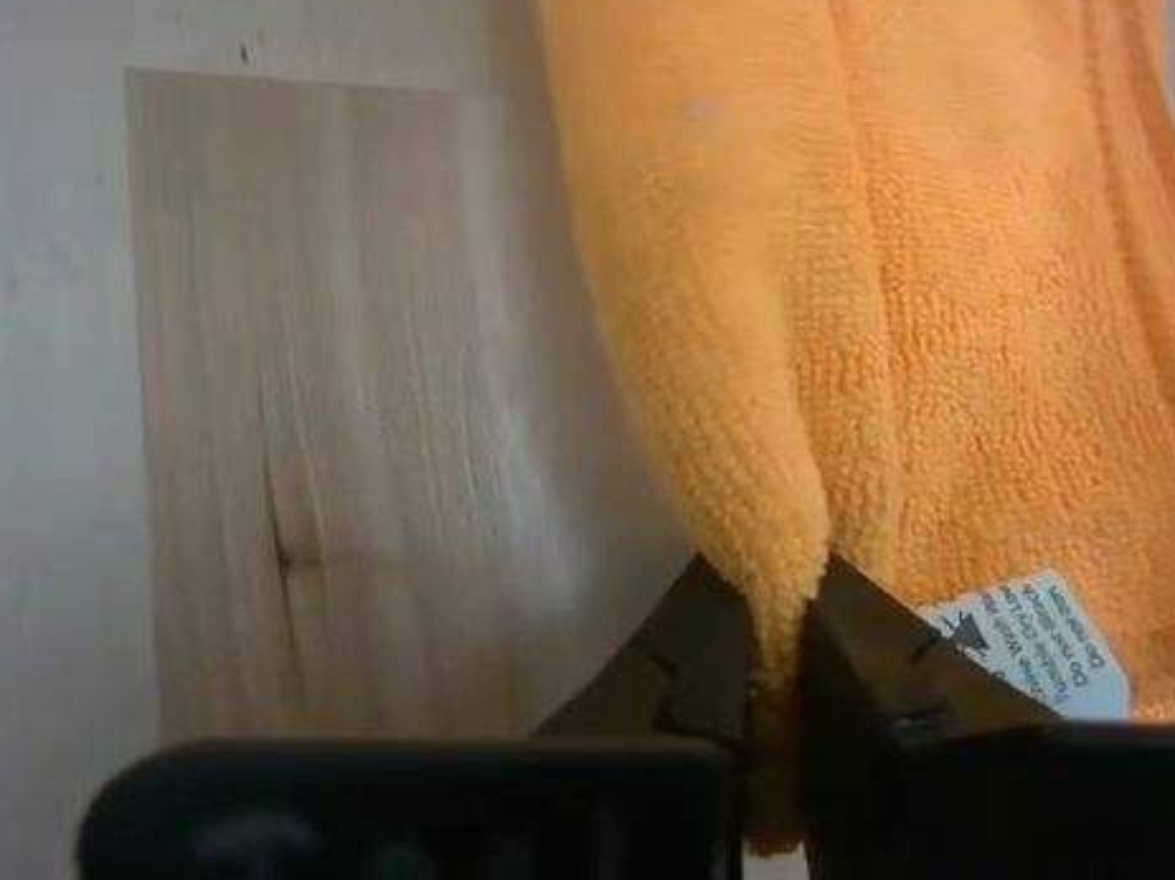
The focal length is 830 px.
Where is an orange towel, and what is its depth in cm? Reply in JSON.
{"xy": [952, 371], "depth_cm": 12.6}
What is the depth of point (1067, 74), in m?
0.15
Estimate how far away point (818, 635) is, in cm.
7.7
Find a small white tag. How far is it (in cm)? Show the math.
Location: (1021, 627)
Opposite edges: (985, 591), (1127, 709)
Size in the image = √((1127 − 985)² + (709 − 591)²) = 185 px
Physical size ≈ 2.6 cm
Distance = focal length × physical size / size in the image = 830 × 2.6 / 185 = 11.7 cm
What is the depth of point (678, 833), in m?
0.04
